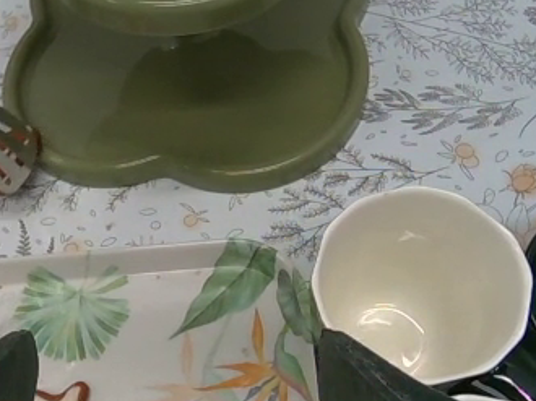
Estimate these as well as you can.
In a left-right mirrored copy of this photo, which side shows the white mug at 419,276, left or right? left
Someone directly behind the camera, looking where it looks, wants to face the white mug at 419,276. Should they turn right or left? right
